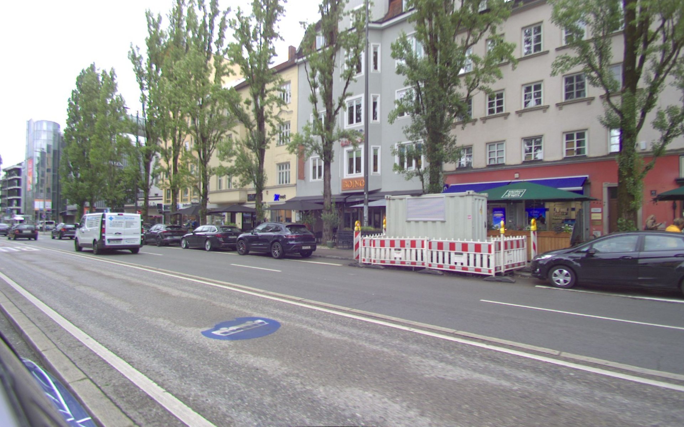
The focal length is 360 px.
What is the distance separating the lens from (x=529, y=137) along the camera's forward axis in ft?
64.8

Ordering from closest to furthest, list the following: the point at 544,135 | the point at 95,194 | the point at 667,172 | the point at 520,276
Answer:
the point at 520,276
the point at 667,172
the point at 544,135
the point at 95,194

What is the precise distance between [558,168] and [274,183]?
77.2 feet

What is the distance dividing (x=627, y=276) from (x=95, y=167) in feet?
196

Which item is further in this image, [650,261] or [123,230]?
[123,230]

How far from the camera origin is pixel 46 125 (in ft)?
255

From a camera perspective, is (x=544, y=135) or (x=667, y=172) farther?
(x=544, y=135)

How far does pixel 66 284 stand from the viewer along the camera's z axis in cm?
790

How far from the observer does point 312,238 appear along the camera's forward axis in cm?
1594

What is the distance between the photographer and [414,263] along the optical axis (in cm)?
1164

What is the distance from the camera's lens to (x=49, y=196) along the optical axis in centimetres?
7778

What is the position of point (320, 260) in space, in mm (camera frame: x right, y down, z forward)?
(-705, 2103, 15926)

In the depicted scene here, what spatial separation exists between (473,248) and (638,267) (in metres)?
3.68

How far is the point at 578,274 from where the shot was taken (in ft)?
28.6

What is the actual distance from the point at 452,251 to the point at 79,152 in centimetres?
5886

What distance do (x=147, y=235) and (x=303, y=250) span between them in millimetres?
7665

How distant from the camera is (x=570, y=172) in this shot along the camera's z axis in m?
18.4

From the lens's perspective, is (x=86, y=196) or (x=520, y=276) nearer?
(x=520, y=276)

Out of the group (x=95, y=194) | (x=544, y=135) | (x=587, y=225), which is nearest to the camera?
(x=587, y=225)

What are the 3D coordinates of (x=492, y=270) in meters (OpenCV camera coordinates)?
(4.35, 1.57, 9.90)

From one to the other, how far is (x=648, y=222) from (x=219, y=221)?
124ft

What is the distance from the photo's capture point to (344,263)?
48.7 ft

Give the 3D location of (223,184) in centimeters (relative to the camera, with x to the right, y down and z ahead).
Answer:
(-1231, -288, 3850)
